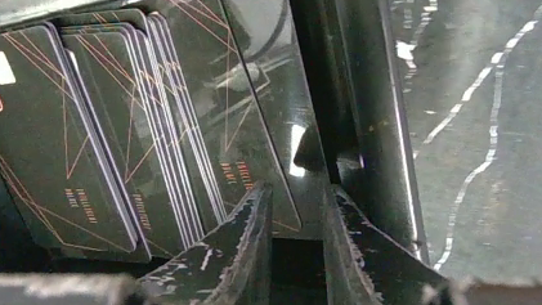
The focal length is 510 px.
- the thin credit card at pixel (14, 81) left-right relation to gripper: left
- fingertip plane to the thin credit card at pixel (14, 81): 3.9 cm
